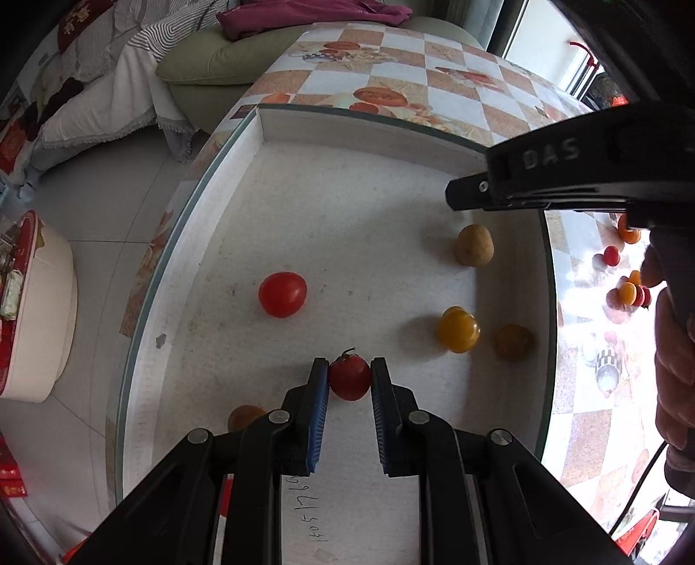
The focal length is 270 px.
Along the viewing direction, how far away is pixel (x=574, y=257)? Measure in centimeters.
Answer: 16.7
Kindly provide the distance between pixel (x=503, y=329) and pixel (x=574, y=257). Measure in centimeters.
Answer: 12.2
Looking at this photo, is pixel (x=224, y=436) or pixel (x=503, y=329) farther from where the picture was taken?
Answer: pixel (x=503, y=329)
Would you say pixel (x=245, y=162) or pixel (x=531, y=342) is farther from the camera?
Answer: pixel (x=245, y=162)
